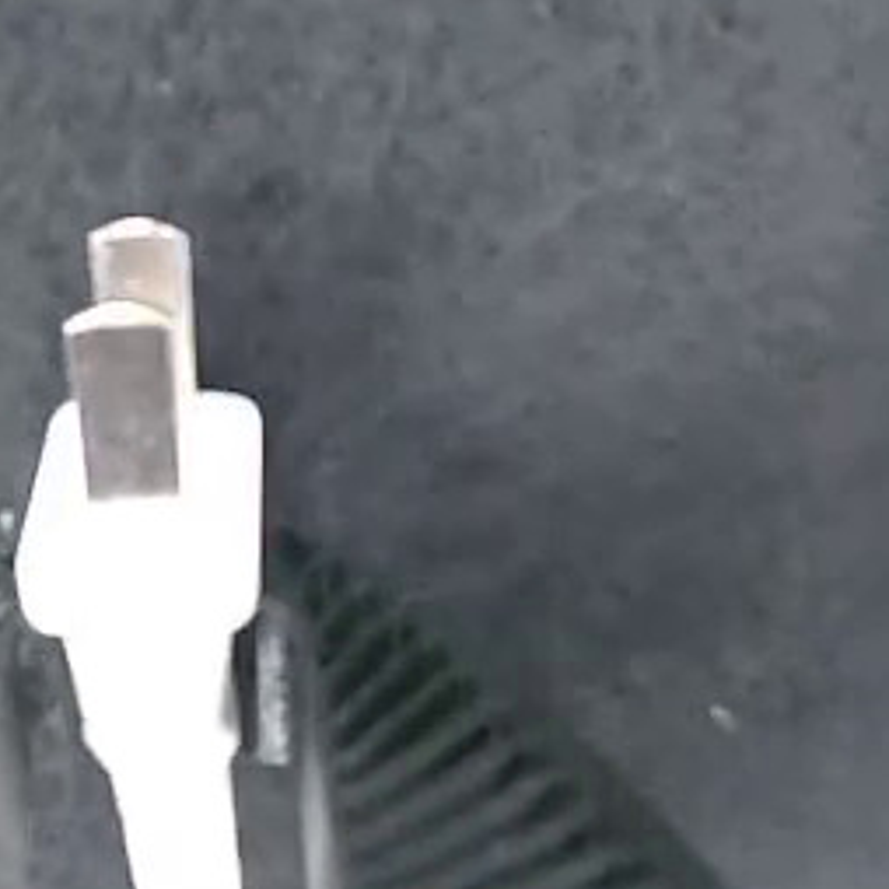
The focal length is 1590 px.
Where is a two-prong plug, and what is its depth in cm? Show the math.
Position in the image: (145, 565)
Edge pixels: (19, 584), (260, 584)
Span in pixels = 260 − 19 = 241 px
True span ≈ 1.6 cm
Depth = focal length × true span ÷ span in pixels = 1590 × 1.6 ÷ 241 = 10.6 cm
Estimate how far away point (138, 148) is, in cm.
11.2
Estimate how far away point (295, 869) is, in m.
0.136
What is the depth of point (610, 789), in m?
0.095
